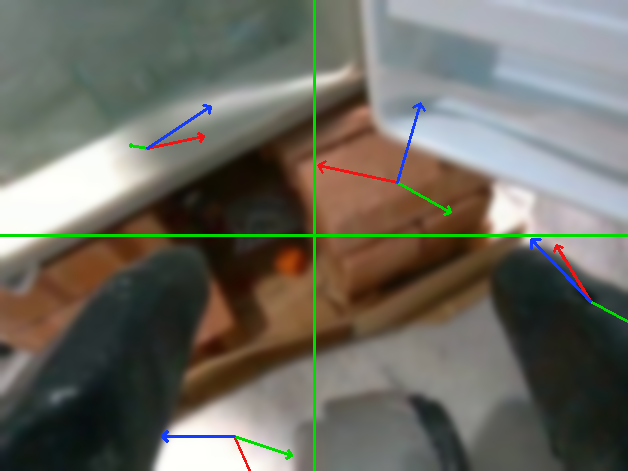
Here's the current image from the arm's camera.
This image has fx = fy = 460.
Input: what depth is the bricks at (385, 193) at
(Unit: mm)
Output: 445 millimeters
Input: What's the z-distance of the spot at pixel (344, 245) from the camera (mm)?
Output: 466 millimeters
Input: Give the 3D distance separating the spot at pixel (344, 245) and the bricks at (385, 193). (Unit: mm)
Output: 66 millimeters
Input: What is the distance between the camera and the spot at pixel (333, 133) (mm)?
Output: 491 millimeters
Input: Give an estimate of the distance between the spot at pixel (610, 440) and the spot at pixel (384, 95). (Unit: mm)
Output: 322 millimeters
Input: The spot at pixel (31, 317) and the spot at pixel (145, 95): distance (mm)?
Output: 258 millimeters
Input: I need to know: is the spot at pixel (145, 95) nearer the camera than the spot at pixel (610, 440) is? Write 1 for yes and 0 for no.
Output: 0
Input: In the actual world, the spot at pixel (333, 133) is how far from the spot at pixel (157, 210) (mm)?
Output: 202 millimeters
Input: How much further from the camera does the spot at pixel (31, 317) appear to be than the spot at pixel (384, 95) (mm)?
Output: 131 millimeters
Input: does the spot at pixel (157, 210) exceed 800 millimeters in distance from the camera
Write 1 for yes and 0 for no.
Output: 0
